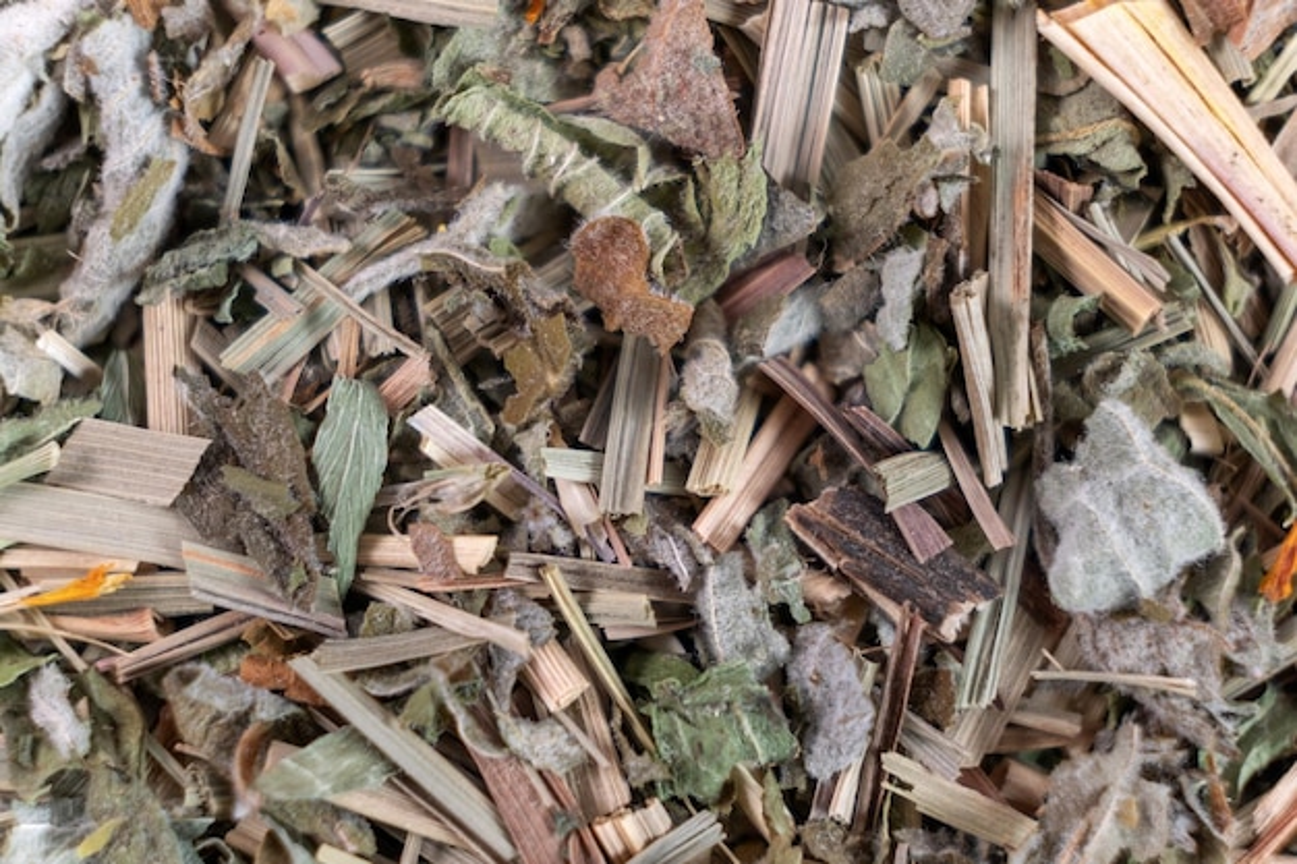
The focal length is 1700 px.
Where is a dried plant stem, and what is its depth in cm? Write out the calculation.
Pixel: (1001, 608)
Edge pixels: (972, 707), (1026, 471)
Span in the image = √((1026 − 972)² + (707 − 471)²) = 242 px
Real span ≈ 1.5 cm
Distance = focal length × real span ÷ span in the image = 1700 × 1.5 ÷ 242 = 10.5 cm
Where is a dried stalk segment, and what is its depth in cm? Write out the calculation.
Pixel: (889, 560)
Edge pixels: (796, 504), (970, 610)
Span in the image = √((970 − 796)² + (610 − 504)²) = 204 px
Real span ≈ 1.2 cm
Distance = focal length × real span ÷ span in the image = 1700 × 1.2 ÷ 204 = 10.0 cm
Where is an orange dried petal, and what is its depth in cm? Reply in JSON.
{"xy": [81, 587], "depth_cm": 9.8}
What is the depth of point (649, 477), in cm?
9.9
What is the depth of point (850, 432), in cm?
10.0
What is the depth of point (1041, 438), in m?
0.102
